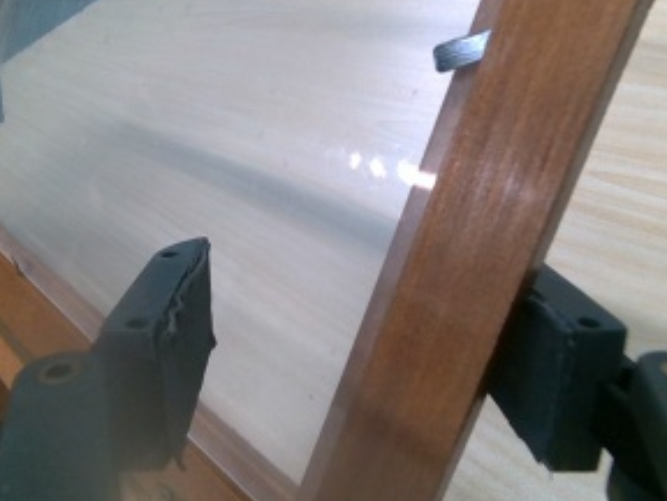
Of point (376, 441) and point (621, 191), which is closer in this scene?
point (376, 441)

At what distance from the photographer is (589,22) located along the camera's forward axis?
63 millimetres

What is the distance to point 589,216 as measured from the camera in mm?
197

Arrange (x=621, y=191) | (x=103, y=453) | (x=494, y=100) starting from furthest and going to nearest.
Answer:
(x=621, y=191), (x=494, y=100), (x=103, y=453)

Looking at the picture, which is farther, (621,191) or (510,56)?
(621,191)

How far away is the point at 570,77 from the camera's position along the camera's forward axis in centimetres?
6.4

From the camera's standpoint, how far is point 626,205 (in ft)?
0.644

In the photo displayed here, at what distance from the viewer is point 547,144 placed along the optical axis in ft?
0.214

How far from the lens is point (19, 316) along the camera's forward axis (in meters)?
0.160

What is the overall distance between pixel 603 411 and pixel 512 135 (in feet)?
0.125

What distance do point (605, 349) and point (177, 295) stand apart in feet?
0.191

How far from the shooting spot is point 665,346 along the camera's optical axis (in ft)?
0.527

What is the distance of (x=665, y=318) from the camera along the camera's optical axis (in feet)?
0.545

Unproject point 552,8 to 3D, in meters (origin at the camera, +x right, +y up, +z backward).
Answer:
(0.027, 0.030, -0.064)

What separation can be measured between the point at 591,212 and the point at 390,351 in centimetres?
15.2

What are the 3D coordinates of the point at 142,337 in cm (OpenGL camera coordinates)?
(-2.4, -1.1, -6.1)

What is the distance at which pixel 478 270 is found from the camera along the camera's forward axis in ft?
0.225

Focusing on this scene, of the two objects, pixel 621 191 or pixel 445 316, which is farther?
pixel 621 191

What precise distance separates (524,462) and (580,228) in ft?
0.298

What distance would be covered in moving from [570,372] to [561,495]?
94 millimetres

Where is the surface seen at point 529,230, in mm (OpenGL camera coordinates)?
(25, 3, -66)

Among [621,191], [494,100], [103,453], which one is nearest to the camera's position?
[103,453]

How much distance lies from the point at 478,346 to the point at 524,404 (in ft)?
0.049
